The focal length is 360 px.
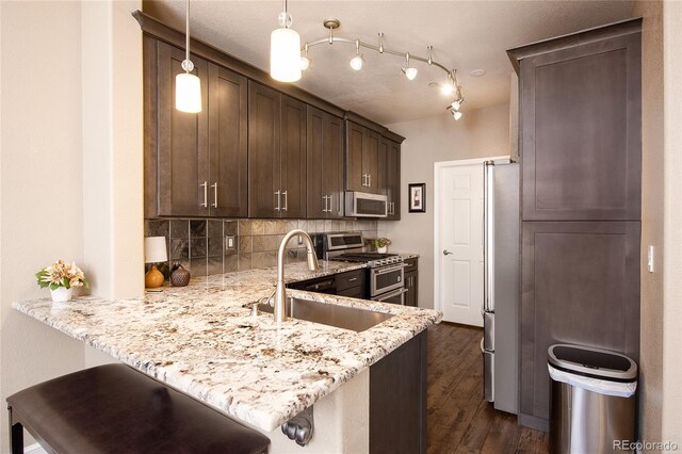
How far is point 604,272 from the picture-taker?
6.83 ft

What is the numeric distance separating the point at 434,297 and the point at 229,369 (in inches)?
158

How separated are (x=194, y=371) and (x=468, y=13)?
2.44 metres

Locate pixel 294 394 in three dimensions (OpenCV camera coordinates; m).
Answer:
(-0.11, 0.40, 0.85)

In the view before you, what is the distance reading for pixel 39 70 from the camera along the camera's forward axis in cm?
190

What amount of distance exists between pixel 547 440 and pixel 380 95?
128 inches

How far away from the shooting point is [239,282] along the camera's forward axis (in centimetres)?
256

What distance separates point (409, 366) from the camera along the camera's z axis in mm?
1512

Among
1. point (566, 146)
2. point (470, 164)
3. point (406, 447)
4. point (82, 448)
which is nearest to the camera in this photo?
point (82, 448)

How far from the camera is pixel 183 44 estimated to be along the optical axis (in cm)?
222

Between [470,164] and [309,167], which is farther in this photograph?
[470,164]

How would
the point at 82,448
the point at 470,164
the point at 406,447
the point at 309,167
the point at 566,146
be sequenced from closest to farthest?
the point at 82,448 < the point at 406,447 < the point at 566,146 < the point at 309,167 < the point at 470,164

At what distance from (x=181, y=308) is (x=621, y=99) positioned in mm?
2641

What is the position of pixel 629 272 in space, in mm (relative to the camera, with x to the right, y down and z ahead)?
(1613, 253, 2002)

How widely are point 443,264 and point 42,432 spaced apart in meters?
4.18

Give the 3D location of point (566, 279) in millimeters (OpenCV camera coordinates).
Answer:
(1386, 324, 2201)

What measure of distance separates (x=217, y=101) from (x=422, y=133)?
3015 millimetres

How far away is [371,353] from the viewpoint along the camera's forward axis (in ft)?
3.65

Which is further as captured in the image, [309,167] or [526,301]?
[309,167]

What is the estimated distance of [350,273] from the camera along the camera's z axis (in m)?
3.46

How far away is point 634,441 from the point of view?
184 cm

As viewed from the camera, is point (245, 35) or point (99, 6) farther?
point (245, 35)

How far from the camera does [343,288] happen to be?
11.0 ft
